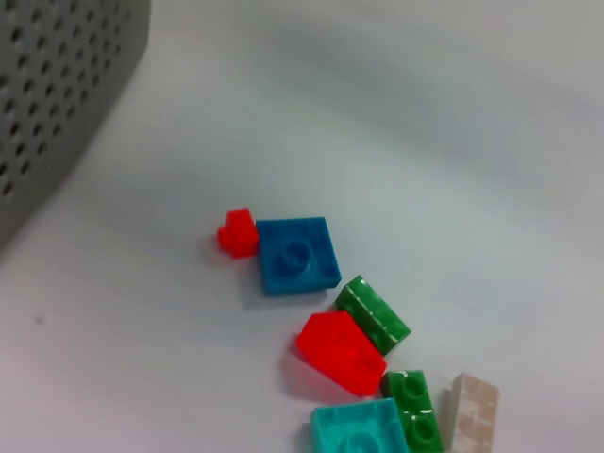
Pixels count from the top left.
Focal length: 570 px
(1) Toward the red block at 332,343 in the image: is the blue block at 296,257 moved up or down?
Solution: down
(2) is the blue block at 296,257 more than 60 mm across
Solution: No
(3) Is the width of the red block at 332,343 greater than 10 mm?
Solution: Yes
